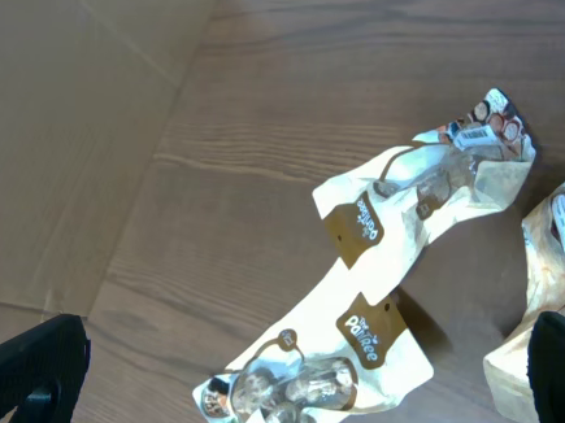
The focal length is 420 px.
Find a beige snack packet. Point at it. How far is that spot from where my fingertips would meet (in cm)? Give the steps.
Where the fingertips would meet: at (282, 340), depth ≈ 9.5 cm
Beige snack packet: at (446, 179), depth ≈ 40.4 cm
Ahead = object depth - fingertip depth = 40.4 - 9.5 = 30.9 cm
Right of the fingertips ≈ 15.4 cm
Down from the fingertips ≈ -4.5 cm
Straight-line distance = √(ahead² + right² + down²) = √(30.9² + 15.4² + (-4.5)²) = 34.8 cm
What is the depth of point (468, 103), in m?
0.457
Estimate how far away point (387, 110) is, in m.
0.501
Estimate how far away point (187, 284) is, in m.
0.540
